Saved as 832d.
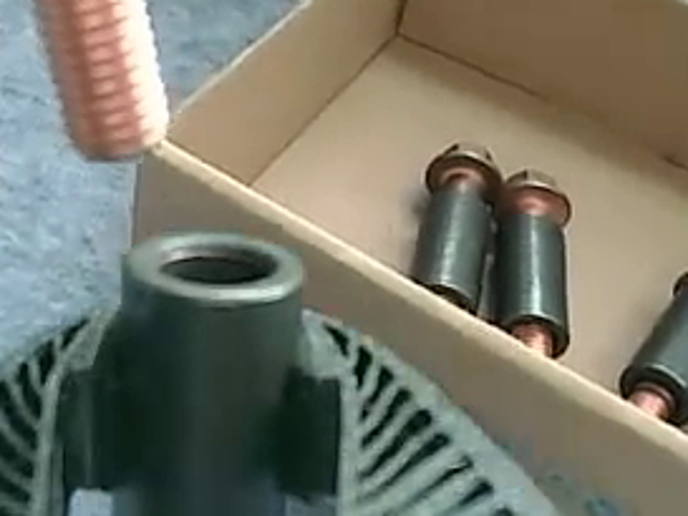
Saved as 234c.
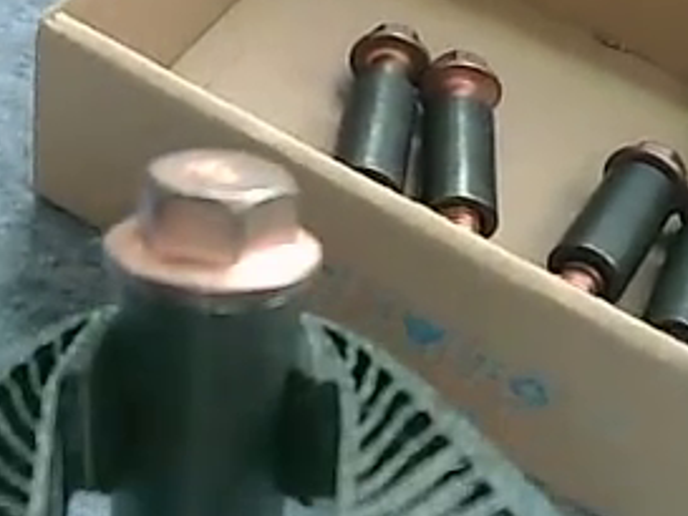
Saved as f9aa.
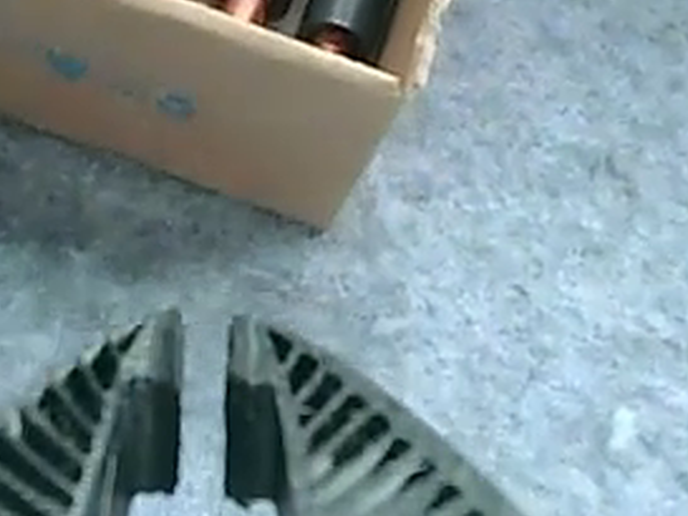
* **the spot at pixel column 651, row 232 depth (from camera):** 0.265 m
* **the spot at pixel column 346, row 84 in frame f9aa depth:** 0.198 m
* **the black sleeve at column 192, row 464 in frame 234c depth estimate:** 0.111 m
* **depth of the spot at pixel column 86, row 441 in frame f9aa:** 0.108 m
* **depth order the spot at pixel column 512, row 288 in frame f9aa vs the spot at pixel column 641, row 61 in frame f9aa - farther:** the spot at pixel column 641, row 61 in frame f9aa
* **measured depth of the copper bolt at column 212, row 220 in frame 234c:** 0.102 m
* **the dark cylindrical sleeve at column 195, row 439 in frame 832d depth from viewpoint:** 0.112 m
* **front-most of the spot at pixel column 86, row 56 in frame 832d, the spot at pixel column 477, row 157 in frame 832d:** the spot at pixel column 86, row 56 in frame 832d
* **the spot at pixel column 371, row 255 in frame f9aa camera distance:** 0.243 m
